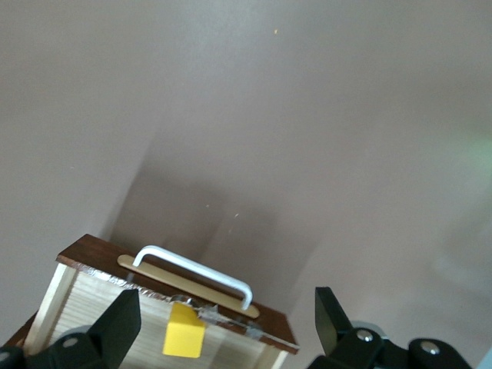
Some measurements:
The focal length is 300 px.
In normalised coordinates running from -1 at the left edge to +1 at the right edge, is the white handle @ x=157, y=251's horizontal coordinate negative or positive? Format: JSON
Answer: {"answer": "negative"}
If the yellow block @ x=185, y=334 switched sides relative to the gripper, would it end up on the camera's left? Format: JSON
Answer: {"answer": "no"}
